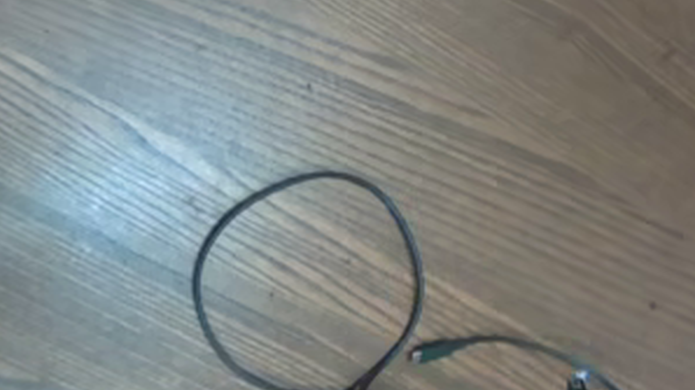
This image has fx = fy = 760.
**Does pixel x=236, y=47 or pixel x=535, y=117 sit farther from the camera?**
pixel x=535, y=117

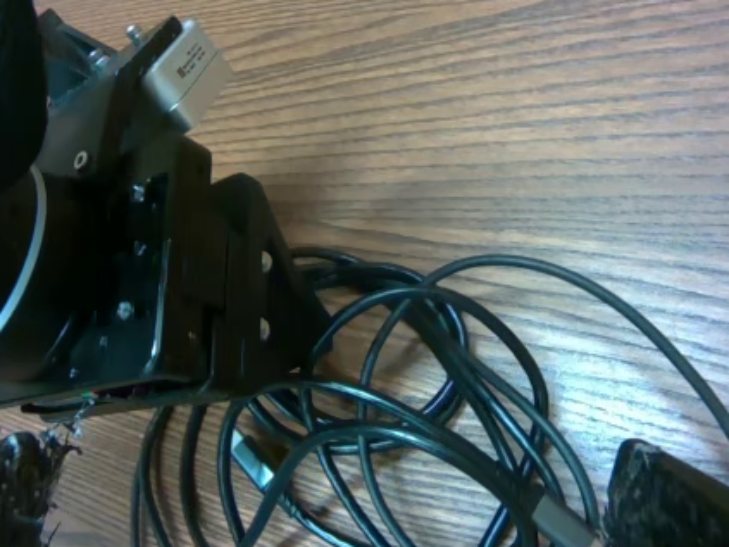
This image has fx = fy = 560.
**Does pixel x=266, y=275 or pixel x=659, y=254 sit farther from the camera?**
pixel x=659, y=254

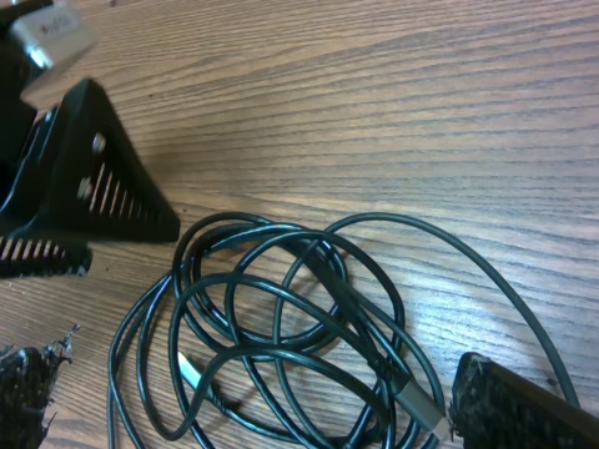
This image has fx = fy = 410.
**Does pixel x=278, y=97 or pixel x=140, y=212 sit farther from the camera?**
pixel x=278, y=97

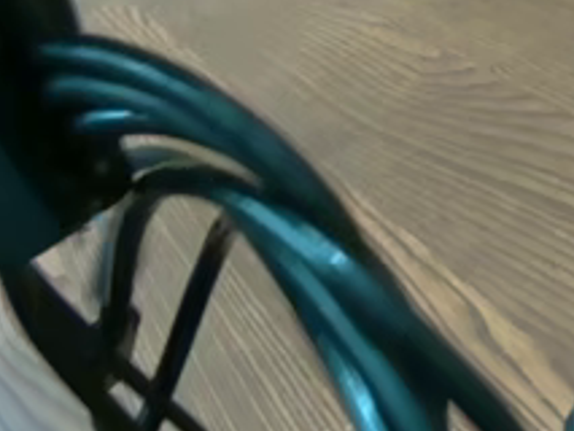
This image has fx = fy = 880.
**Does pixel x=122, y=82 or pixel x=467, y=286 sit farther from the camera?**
pixel x=467, y=286

